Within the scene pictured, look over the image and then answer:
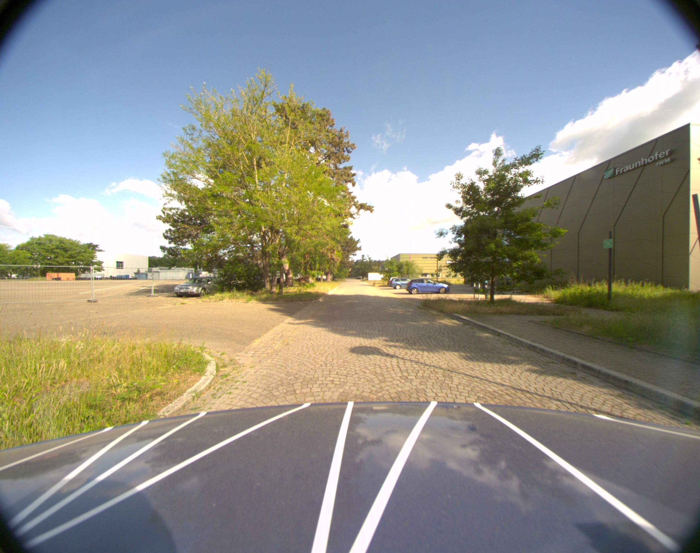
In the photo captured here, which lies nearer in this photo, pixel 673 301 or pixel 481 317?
pixel 481 317

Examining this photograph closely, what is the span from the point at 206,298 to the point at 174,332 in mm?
9513

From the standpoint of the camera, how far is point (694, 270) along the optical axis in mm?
13734

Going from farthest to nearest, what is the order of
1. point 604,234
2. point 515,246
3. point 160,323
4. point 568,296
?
1. point 604,234
2. point 568,296
3. point 515,246
4. point 160,323

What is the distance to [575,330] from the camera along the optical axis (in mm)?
6736

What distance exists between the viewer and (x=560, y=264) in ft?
73.2

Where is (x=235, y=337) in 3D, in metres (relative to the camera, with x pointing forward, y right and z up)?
(6.79, -3.20, -1.62)

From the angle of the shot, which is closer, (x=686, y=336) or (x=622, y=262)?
(x=686, y=336)

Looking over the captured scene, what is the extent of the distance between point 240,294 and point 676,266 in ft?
86.1

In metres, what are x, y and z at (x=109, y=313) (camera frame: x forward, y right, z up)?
(10.65, -10.49, -1.50)

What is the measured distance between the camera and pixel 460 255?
11.6 m

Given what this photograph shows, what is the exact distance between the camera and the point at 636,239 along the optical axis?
646 inches

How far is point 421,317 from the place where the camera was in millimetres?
10220

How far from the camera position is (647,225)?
15765 mm

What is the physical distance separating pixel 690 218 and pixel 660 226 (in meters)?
1.28

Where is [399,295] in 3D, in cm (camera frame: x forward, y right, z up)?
(2290, 450, -150)

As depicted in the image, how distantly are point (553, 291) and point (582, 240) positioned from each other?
640 centimetres

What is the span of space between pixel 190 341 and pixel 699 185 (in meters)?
25.5

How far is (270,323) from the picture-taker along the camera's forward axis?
8897mm

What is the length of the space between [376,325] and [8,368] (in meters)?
7.37

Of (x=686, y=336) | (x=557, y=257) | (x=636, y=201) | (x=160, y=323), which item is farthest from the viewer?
(x=557, y=257)

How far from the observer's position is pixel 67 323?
8430 mm

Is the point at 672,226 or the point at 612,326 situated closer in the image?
the point at 612,326
